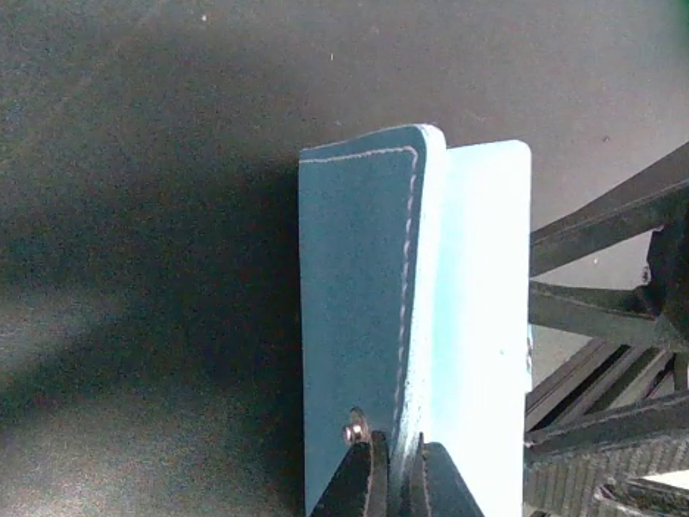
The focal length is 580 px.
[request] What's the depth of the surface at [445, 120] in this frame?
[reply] approx. 19.5 centimeters
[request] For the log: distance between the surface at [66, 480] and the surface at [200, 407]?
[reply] approx. 3.1 centimeters
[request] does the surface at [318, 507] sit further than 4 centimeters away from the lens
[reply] yes
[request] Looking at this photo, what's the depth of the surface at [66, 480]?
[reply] approx. 12.0 centimeters
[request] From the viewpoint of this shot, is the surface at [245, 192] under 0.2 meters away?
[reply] yes
